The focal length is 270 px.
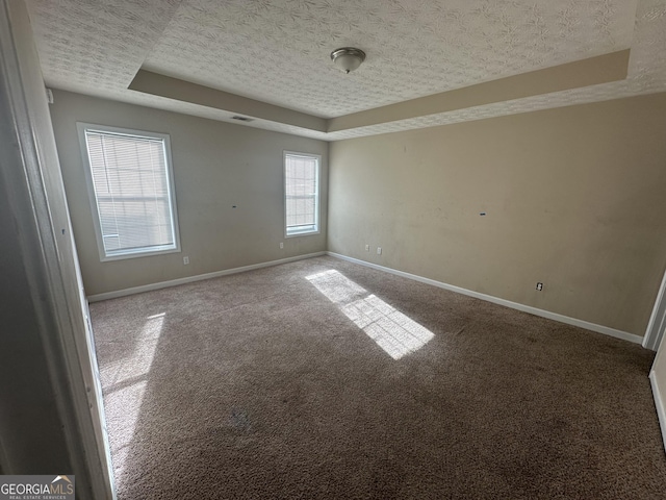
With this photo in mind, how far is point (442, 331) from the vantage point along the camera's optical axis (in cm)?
283

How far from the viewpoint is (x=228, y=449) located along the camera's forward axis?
153 centimetres

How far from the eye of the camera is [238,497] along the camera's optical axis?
130cm

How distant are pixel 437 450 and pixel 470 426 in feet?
1.03

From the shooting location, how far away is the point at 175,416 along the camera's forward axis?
5.72 feet

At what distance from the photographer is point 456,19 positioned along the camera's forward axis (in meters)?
1.82

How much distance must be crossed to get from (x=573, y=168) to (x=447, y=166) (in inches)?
53.6

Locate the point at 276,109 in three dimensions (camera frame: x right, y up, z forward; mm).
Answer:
(-803, 1982, 3838)

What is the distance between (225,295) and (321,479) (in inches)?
105

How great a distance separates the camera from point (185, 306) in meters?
3.24

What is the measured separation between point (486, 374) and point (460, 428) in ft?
2.20

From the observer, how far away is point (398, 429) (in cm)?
167

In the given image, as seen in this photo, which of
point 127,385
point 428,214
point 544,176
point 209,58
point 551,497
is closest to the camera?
point 551,497

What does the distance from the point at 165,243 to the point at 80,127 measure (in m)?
1.56

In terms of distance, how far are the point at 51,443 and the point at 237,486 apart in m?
1.24

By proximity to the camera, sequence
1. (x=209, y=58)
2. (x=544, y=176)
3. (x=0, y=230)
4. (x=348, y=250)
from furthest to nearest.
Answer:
(x=348, y=250) > (x=544, y=176) > (x=209, y=58) > (x=0, y=230)

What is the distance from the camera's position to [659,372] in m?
2.00

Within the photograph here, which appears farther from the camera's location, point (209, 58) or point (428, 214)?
point (428, 214)

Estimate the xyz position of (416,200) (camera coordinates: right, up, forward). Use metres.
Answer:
(1.31, 0.77, 4.24)

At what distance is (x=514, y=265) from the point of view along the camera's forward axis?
11.1 ft

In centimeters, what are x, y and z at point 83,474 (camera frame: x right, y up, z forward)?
(-46, -42, 50)

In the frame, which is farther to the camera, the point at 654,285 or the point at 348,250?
the point at 348,250

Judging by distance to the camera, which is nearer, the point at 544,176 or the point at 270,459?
the point at 270,459
